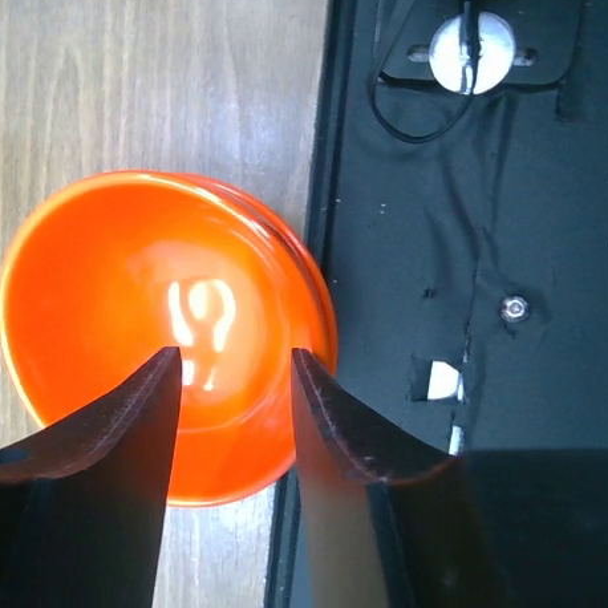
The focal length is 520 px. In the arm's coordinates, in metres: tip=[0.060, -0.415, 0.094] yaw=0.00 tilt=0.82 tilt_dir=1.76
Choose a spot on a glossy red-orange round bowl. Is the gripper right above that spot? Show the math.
Glossy red-orange round bowl: at (134, 263)
Spot straight below the gripper: (261, 339)
Offset right in the image ≈ -0.047 m
Offset up in the image ≈ 0.027 m
Image right, in the arm's axes = (cos(yaw), sin(yaw)) = (cos(0.00), sin(0.00)) = (1.000, 0.000)
Image up, in the arm's axes = (-sin(yaw), cos(yaw)) = (0.000, 1.000)
Move = offset right · image right + offset up · image up = -0.047 · (1.000, 0.000) + 0.027 · (0.000, 1.000) = (-0.047, 0.027) m
Target = tip + move = (0.060, -0.415) + (-0.047, 0.027) = (0.013, -0.388) m
Distance to move = √((-0.047)² + 0.027²) = 0.054 m
Lined up (within 0.02 m)? 0.054 ≥ 0.02, so no
